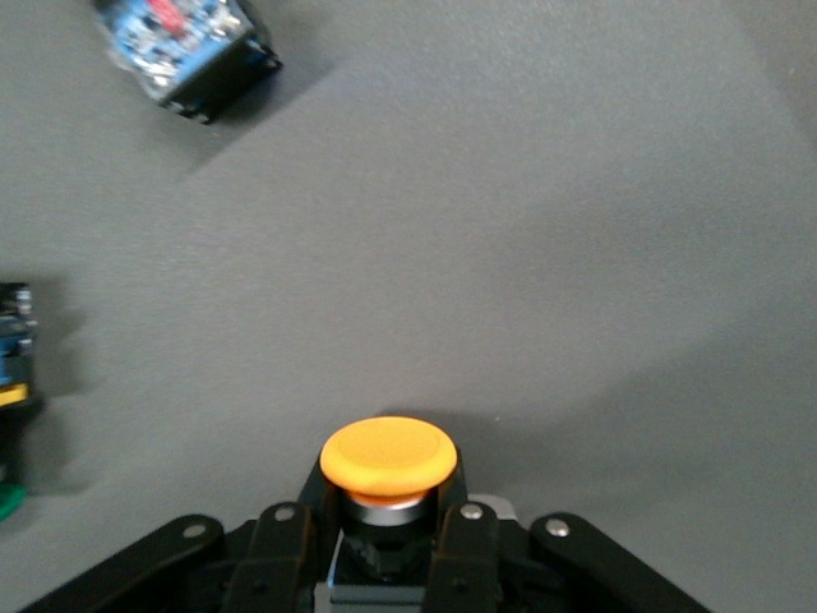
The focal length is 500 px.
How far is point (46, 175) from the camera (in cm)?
16.0
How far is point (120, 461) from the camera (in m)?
0.172
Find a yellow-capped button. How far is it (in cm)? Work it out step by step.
Position in the image: (378, 456)
Endpoints: (321, 457), (456, 457)
Apparent size = 456 - 321 = 135 px
True size ≈ 3.9 cm
Depth = focal length * true size / apparent size = 500 * 3.9 / 135 = 14.4 cm
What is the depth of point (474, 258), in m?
0.160
